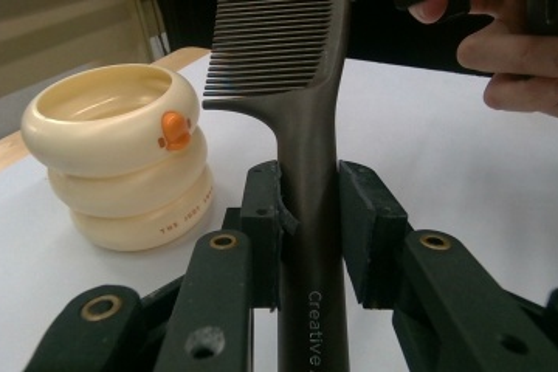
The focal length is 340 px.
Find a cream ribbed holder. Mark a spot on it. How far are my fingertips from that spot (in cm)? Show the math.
Where the fingertips would meet: at (304, 192), depth: about 11.2 cm
Cream ribbed holder: at (113, 135), depth: about 17.6 cm
Forward = object depth - fingertip depth = 17.6 - 11.2 = 6.4 cm
Right of the fingertips: about -9.4 cm
Down from the fingertips: about -2.9 cm
Straight-line distance = sqrt(forward^2 + right^2 + down^2) = sqrt(6.4^2 + (-9.4)^2 + (-2.9)^2) = 11.7 cm
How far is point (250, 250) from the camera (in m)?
0.070
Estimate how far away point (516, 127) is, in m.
0.336
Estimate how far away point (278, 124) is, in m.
0.101
